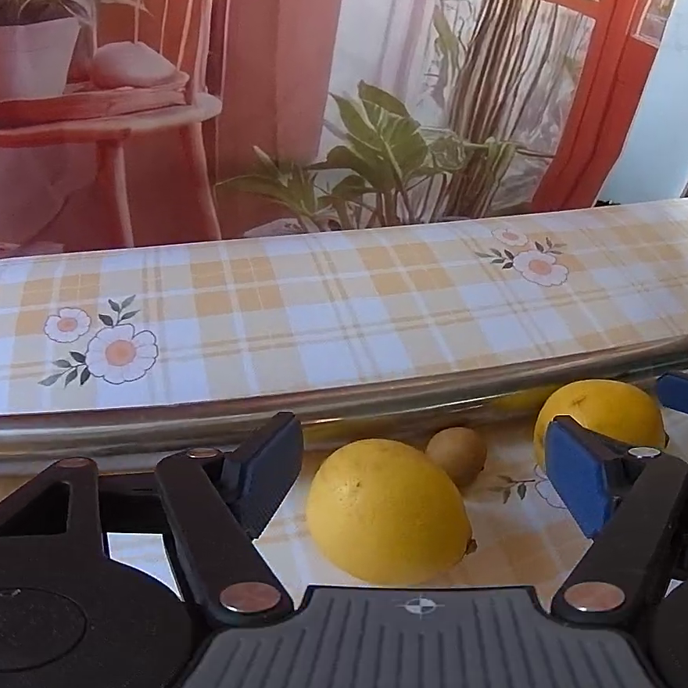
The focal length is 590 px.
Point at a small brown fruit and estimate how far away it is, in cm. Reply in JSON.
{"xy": [456, 450], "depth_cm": 25.0}
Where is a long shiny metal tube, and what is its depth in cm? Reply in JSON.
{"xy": [126, 436], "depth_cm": 21.1}
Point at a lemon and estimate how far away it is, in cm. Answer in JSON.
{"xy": [386, 514], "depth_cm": 19.2}
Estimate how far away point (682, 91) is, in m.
1.04
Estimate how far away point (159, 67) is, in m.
0.51
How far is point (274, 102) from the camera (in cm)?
58.5
